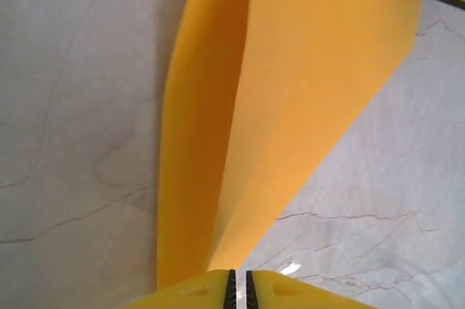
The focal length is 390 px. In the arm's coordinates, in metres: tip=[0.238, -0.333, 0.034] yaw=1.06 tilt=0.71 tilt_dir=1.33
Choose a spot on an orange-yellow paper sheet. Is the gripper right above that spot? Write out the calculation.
Orange-yellow paper sheet: pixel (297, 28)
Spot straight below the gripper: (205, 263)
Gap right in the image ≈ 0.030 m
Gap up in the image ≈ 0.061 m
Image right, in the arm's axes = (cos(yaw), sin(yaw)) = (cos(1.06), sin(1.06)) = (0.489, 0.872)
Image up, in the arm's axes = (-sin(yaw), cos(yaw)) = (-0.872, 0.489)
Move = gap right · image right + gap up · image up = 0.030 · (0.489, 0.872) + 0.061 · (-0.872, 0.489) = (-0.039, 0.056) m
Target = tip + move = (0.238, -0.333) + (-0.039, 0.056) = (0.199, -0.277) m
Length of the move = √((-0.039)² + 0.056²) = 0.068 m
Lined up (within 0.02 m)? 0.068 ≥ 0.02, so no
